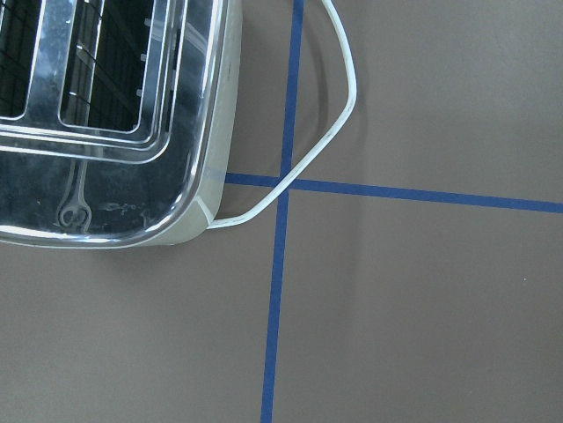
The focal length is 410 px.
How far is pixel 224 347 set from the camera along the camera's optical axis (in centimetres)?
37.0

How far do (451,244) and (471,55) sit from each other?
188 mm

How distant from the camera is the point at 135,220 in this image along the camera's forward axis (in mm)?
193

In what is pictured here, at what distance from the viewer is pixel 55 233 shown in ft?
0.623

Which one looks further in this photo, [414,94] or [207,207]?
[414,94]

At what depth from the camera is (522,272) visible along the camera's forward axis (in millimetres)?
395

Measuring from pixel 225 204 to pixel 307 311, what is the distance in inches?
4.92

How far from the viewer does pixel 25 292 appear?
1.180ft

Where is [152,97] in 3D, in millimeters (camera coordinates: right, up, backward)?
(-62, 56, -197)

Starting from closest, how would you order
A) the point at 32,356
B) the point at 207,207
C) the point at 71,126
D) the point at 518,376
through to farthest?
the point at 71,126
the point at 207,207
the point at 32,356
the point at 518,376

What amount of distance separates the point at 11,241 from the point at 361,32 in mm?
347

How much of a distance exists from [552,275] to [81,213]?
41.8 cm

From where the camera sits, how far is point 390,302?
1.260 feet

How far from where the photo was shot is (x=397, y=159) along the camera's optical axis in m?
0.393

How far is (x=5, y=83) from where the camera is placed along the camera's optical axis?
0.235 meters

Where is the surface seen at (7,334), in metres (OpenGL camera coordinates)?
(-0.240, -0.106, -0.356)

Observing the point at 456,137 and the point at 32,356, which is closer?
the point at 32,356

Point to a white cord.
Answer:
(349,108)
